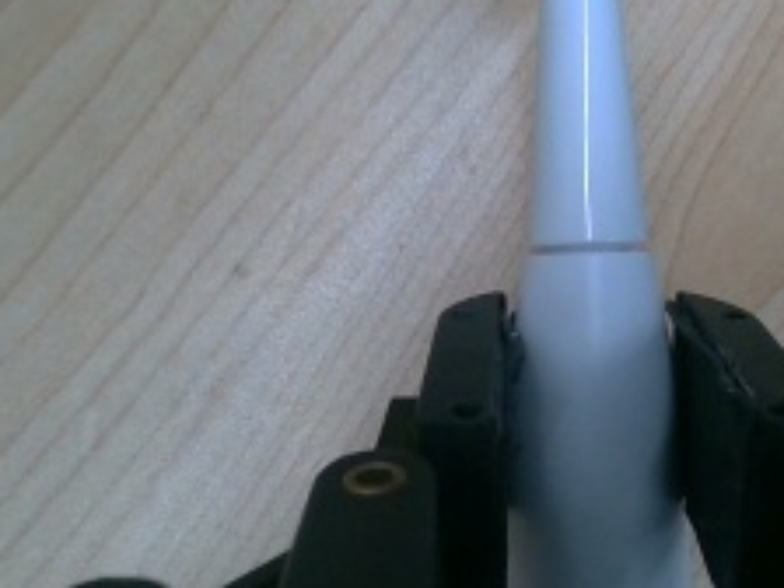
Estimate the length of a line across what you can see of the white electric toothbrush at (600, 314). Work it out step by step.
Actual span ≈ 1.8 cm
Edge pixels: (519, 314), (663, 314)
Apparent span = 663 − 519 = 144 px
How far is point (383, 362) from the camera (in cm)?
12.1
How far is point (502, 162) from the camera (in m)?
0.12
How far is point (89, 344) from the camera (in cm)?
11.8
